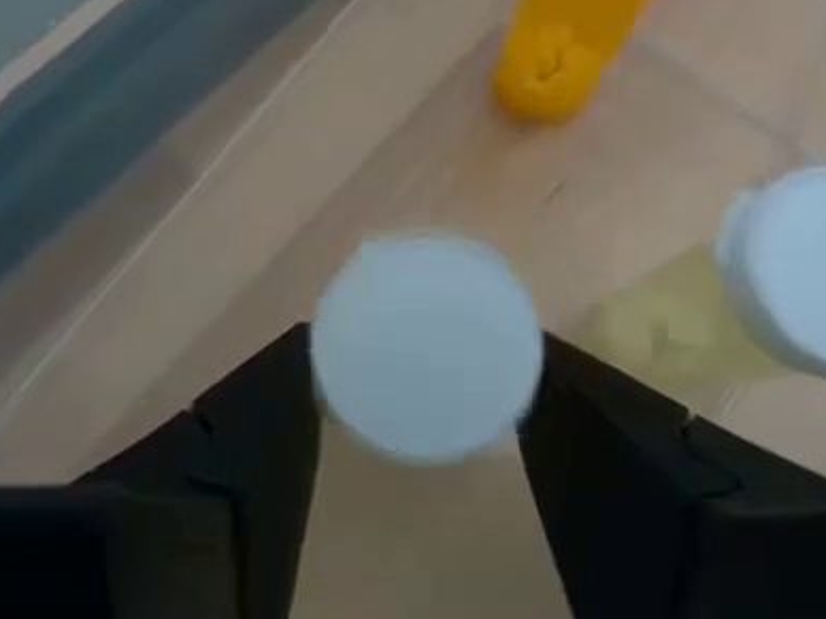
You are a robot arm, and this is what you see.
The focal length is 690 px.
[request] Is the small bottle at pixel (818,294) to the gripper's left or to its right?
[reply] Right
